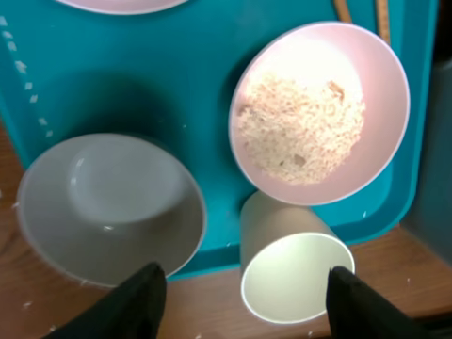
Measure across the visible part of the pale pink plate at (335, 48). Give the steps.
Real size ~ 12.4 cm
Edges: (319, 23), (319, 203)
Size in the image = 203 - 23 = 180 px
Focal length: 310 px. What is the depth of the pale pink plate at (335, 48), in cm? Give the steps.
Depth = focal length * real size / size in the image = 310 * 12.4 / 180 = 21.4 cm
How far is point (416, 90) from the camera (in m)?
0.233
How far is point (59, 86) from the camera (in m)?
0.209
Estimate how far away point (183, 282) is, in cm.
29.9
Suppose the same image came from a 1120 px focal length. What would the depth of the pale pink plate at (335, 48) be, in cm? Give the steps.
Depth = focal length * real size / size in the image = 1120 * 12.4 / 180 = 77.2 cm
